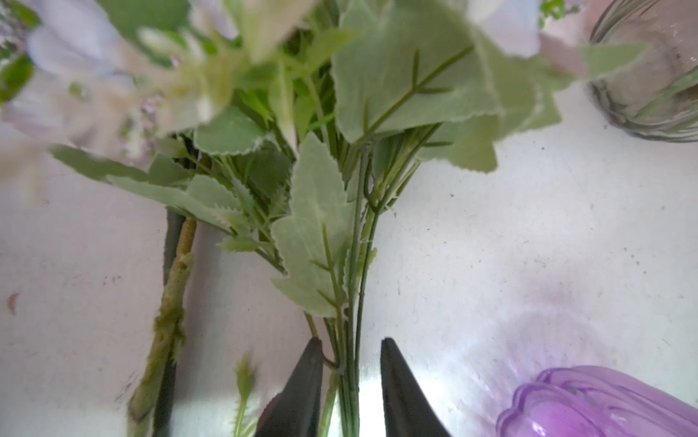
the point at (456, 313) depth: 13.5 centimeters
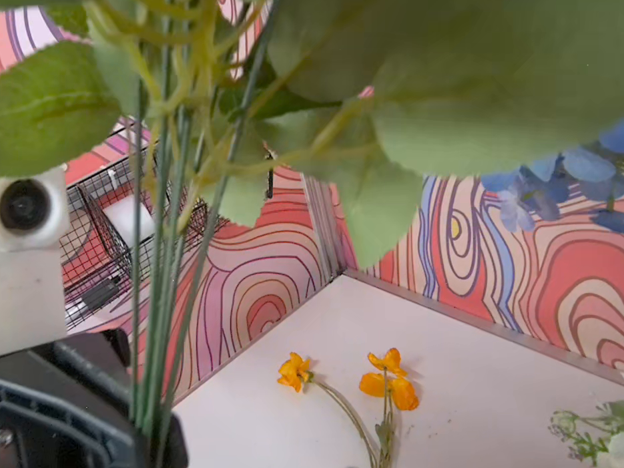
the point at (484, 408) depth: 63.9 centimeters
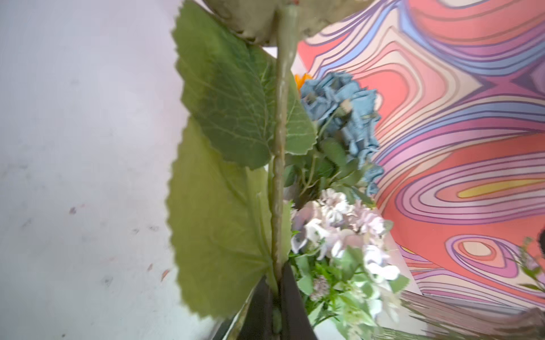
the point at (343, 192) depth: 25.0 centimeters
